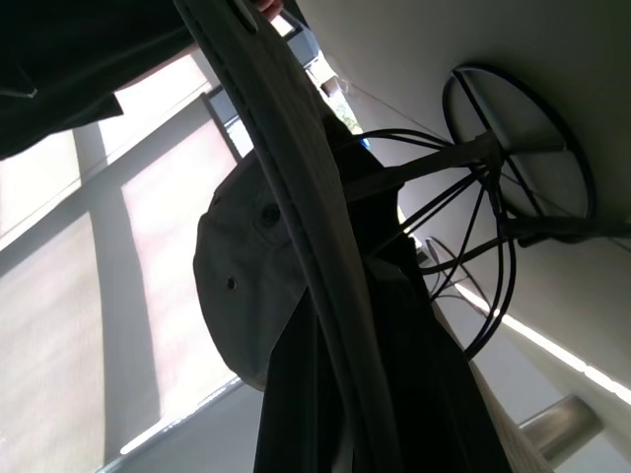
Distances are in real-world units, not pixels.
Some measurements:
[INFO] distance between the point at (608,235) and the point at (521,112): 3.7 in.
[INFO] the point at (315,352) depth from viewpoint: 2.6 in.
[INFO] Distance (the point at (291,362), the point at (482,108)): 10.6 in.
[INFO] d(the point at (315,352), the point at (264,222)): 3.0 in.
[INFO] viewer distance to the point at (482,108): 10.9 in.
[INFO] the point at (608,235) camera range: 9.3 in.
